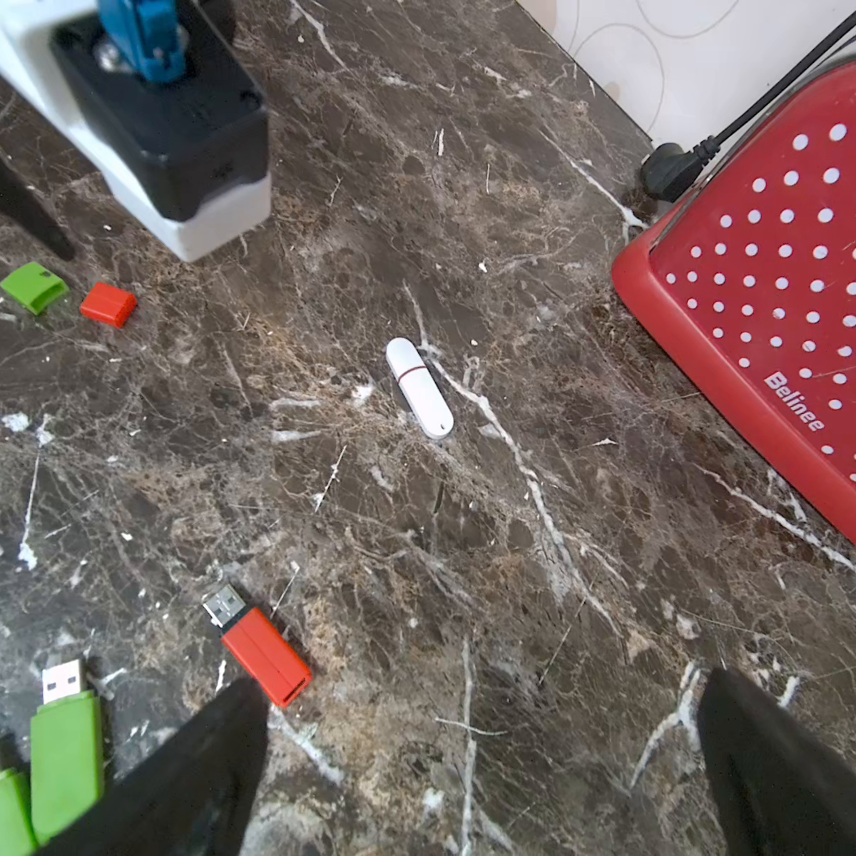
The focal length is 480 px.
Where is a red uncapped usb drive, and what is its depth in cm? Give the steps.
Position in the image: (263, 652)
Edge pixels: (214, 593), (299, 694)
Size in the image = √((299 − 214)² + (694 − 593)²) = 132 px
Real size ≈ 5.4 cm
Distance from the camera = focal length × real size / size in the image = 480 × 5.4 / 132 = 19.6 cm
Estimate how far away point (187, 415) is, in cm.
23.3
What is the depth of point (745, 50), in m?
0.401
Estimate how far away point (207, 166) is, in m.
0.110
